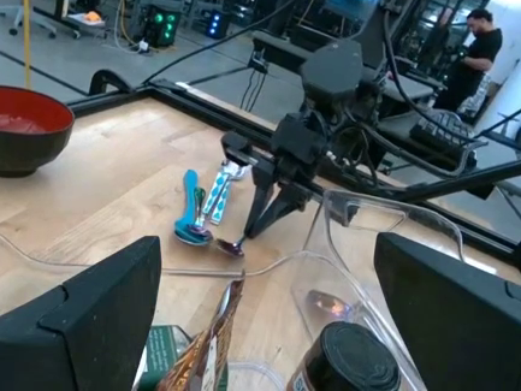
**Question:** What is the remaining forward travel for the fingers to reach the bowl @ (12, 142)? A rough figure will do.
**Answer:** I'd say 25 centimeters.

**Question:** Which direction and how far sideways to align the fingertips with the bowl @ (12, 142)? A rough figure will do.
**Answer:** Best guess: 21 centimeters to the left.

